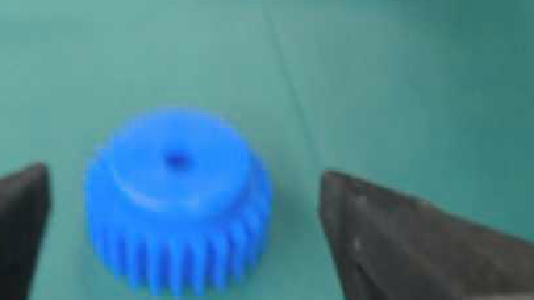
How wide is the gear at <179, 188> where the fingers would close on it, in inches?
3.0
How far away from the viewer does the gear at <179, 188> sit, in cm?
34.1
